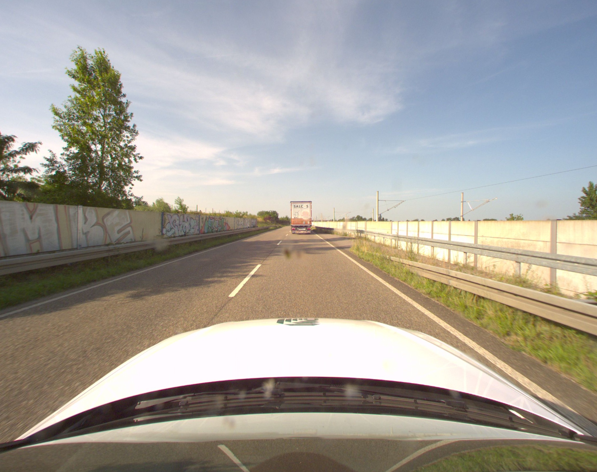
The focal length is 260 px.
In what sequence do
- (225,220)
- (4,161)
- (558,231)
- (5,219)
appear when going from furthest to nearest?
(225,220) → (4,161) → (558,231) → (5,219)

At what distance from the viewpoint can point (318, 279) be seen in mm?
6723

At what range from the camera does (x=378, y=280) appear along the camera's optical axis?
657 centimetres

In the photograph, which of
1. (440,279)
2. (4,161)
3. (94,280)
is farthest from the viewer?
(4,161)

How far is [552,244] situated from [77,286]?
1798cm

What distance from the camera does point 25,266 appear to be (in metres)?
5.68

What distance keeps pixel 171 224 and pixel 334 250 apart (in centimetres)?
1107

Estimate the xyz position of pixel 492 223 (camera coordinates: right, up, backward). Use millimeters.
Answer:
(11719, 793, -15564)

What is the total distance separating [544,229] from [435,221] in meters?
9.21

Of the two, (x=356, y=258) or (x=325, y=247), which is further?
(x=325, y=247)

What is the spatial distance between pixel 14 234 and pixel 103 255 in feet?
8.29

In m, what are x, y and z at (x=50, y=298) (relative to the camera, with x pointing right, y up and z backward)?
(-5.12, -1.26, -5.25)

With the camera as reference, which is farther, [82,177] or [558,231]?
[82,177]

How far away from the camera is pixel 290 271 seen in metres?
7.79

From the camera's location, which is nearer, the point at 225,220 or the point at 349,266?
the point at 349,266

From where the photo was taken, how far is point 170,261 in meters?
10.2

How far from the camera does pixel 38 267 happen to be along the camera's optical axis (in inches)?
232

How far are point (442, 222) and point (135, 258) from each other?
20804 mm

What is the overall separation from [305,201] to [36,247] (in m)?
24.3

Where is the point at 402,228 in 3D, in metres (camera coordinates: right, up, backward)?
(11.46, 0.90, -28.34)

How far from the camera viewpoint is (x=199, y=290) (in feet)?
19.0

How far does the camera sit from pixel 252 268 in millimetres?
8282

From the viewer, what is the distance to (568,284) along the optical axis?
447 inches
